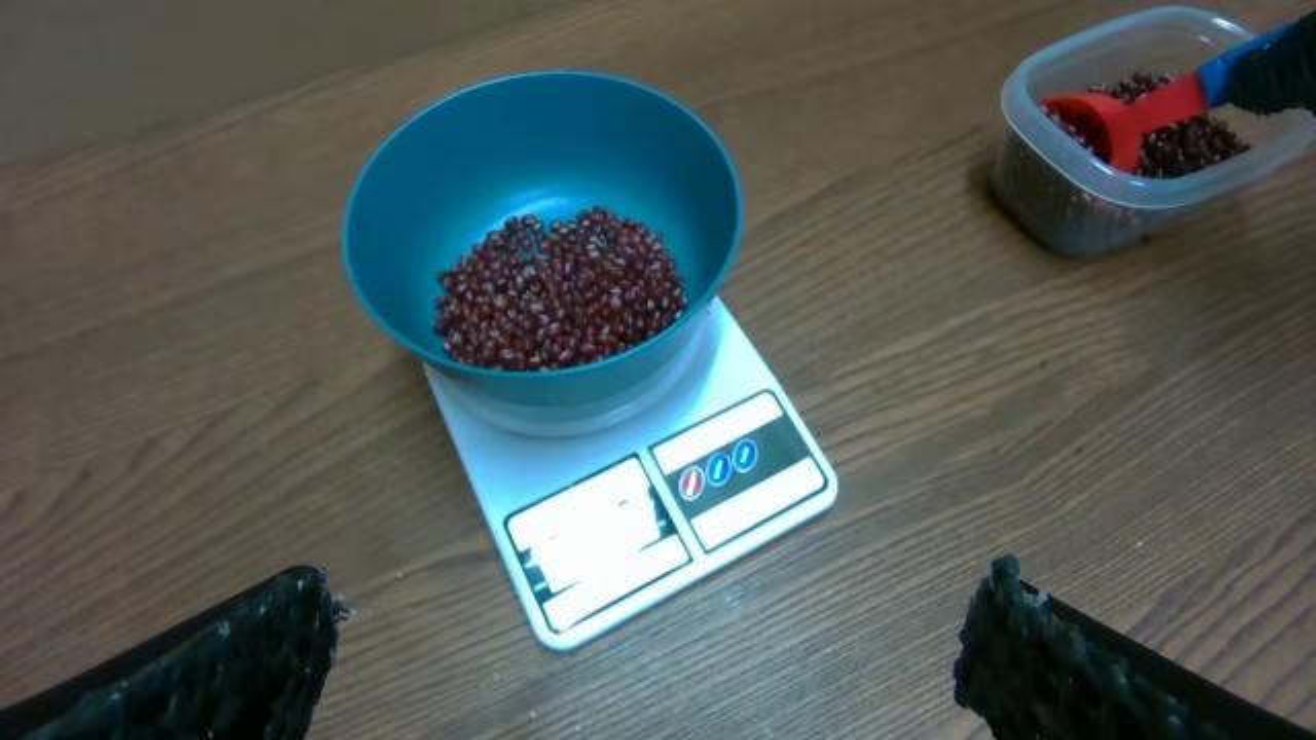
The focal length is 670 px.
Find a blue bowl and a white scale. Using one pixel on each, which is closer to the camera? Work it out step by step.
Blue bowl: pixel (550, 144), depth ≈ 34.4 cm
White scale: pixel (638, 486), depth ≈ 30.6 cm
Depths: 30.6 < 34.4
Closer: white scale
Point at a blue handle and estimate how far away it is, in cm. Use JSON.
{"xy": [1214, 72], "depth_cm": 29.9}
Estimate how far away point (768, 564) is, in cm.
30.9
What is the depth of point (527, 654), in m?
0.290
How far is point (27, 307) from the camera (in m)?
0.387
